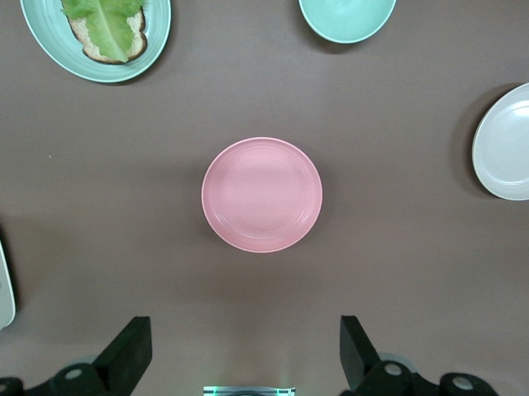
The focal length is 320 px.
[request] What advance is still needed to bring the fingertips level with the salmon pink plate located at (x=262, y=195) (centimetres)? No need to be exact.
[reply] 39 cm.
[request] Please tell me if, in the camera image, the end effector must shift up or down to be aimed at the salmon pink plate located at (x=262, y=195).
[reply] Up.
